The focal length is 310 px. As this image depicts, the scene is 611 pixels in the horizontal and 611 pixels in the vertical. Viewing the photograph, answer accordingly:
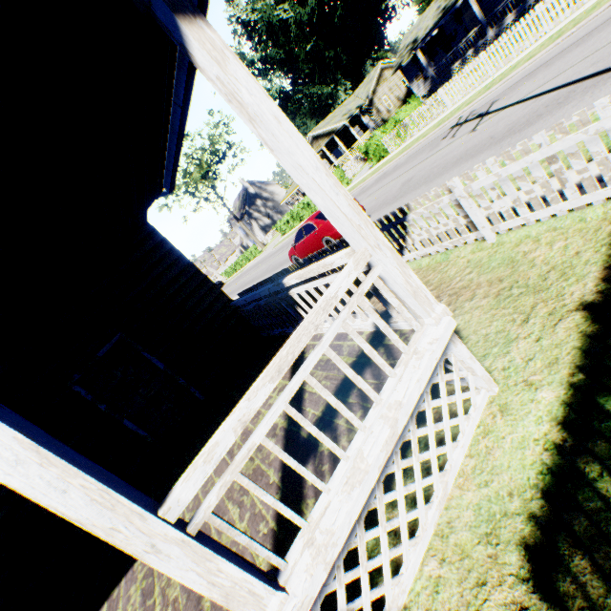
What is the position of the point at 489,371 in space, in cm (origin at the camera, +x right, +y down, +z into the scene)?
(203, 73, 337)

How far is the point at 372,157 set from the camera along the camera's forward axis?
23.5 metres

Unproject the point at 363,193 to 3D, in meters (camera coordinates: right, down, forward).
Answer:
(3.55, -6.90, 18.78)

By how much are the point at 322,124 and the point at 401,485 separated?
42.4m

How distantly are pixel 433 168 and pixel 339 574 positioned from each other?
12169 mm

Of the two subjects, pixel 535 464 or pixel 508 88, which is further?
pixel 508 88

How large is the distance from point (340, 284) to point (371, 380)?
1.17 m

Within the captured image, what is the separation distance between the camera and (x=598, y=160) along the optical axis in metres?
3.55

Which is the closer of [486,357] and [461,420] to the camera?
[461,420]

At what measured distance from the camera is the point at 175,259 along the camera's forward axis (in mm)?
6551

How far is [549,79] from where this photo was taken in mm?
9055

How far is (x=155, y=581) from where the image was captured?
10.6ft

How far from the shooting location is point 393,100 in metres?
37.8

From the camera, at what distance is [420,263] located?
6.33 meters

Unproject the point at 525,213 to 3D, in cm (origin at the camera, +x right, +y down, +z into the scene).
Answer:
(321, -134, 446)

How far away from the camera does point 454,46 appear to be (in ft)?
96.9

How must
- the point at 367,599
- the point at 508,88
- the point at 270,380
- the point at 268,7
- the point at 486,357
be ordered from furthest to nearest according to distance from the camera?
the point at 268,7 → the point at 508,88 → the point at 486,357 → the point at 367,599 → the point at 270,380

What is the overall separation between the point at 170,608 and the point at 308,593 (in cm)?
178

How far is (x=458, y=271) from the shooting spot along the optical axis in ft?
17.1

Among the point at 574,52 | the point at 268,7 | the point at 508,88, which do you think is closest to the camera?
the point at 574,52

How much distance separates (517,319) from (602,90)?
6.34 meters

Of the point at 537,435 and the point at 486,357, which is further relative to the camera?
the point at 486,357

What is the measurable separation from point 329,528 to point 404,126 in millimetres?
23418
